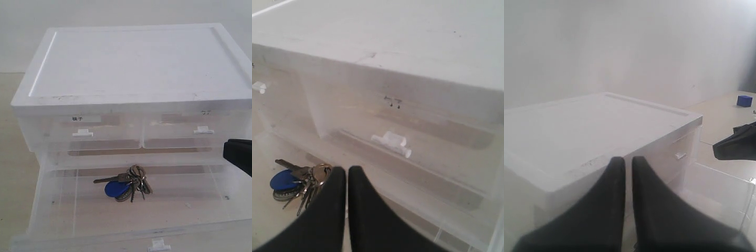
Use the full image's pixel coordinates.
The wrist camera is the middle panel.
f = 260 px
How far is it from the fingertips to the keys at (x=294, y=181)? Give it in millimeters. 172 millimetres
